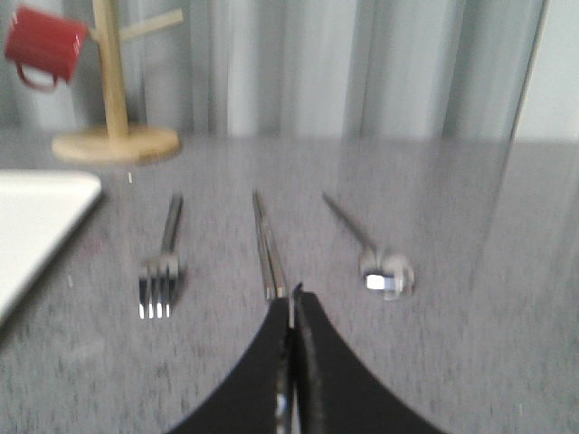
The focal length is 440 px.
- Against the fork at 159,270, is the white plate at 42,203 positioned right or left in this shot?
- Left.
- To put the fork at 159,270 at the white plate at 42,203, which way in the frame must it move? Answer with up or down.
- Up.
